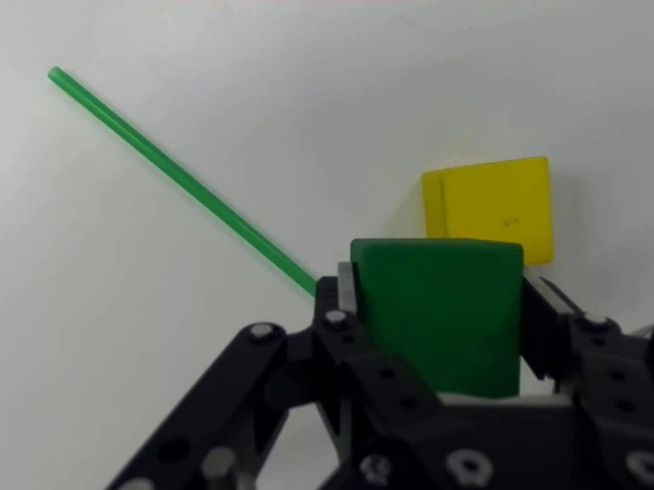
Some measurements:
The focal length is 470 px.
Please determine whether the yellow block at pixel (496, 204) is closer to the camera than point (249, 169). yes
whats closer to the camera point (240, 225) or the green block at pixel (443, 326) green block at pixel (443, 326)
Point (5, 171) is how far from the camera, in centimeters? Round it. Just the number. 26
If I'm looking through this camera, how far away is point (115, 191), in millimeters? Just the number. 265
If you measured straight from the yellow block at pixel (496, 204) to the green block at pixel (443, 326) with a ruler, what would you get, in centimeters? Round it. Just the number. 9
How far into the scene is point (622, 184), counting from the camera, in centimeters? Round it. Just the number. 26
